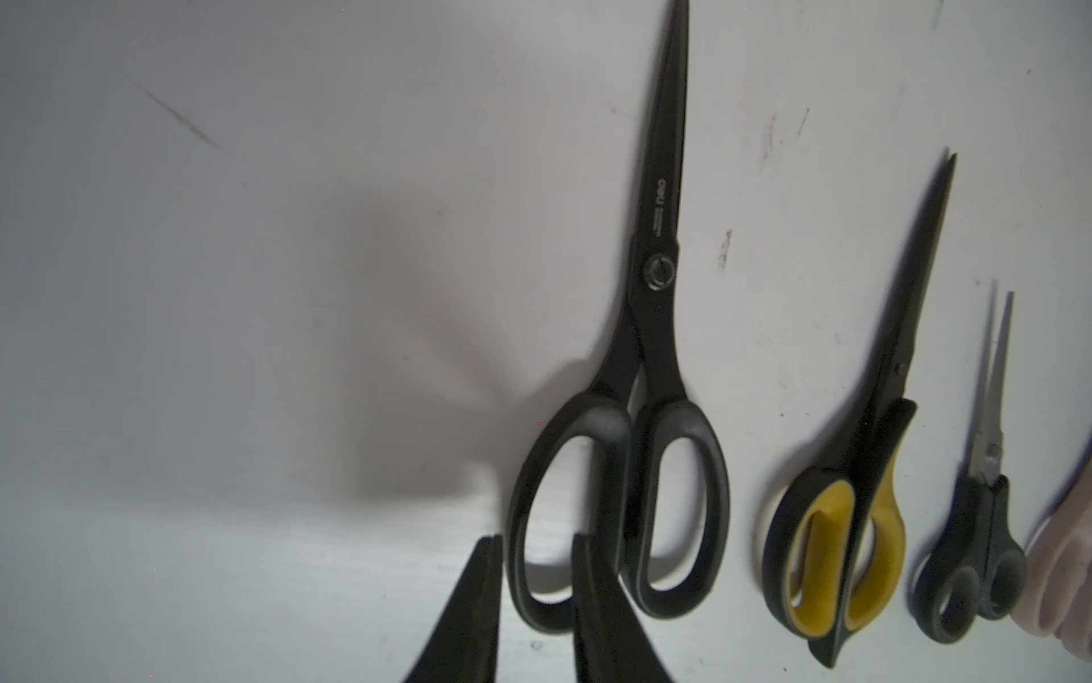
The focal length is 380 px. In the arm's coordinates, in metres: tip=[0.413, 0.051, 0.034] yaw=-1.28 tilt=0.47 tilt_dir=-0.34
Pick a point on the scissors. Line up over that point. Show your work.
Scissors: pixel (631, 442)
Going straight down, the gripper lands at: (525, 519)
Error right in the image ≈ 0.032 m
Error up in the image ≈ 0.019 m
Image right, in the arm's axes = (cos(yaw), sin(yaw)) = (cos(-1.28), sin(-1.28)) = (0.287, -0.958)
Image up, in the arm's axes = (-sin(yaw), cos(yaw)) = (0.958, 0.287)
Move = error right × image right + error up × image up = 0.032 × (0.287, -0.958) + 0.019 × (0.958, 0.287) = (0.027, -0.025) m
New position = tip + move = (0.413, 0.051) + (0.027, -0.025) = (0.440, 0.026) m
Length of the move = √(0.027² + (-0.025)²) = 0.037 m
Already lined up (within 0.02 m)? 0.037 ≥ 0.02, so no
